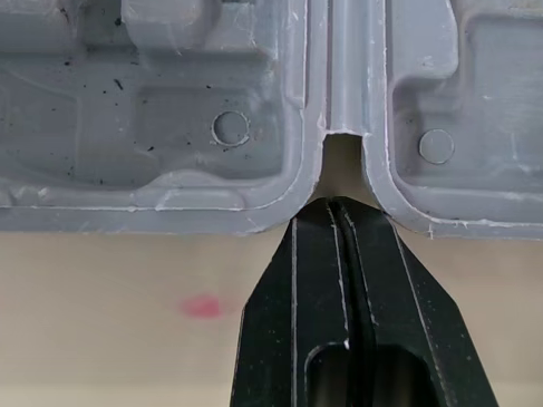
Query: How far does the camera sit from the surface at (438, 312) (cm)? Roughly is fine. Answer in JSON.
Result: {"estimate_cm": 6}
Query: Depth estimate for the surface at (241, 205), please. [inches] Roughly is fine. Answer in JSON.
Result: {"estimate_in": 3}
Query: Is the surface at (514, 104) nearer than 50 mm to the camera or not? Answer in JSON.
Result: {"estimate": false}
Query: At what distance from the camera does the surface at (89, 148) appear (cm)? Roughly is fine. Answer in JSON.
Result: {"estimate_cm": 11}
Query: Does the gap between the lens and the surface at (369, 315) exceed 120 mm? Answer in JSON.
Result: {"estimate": false}
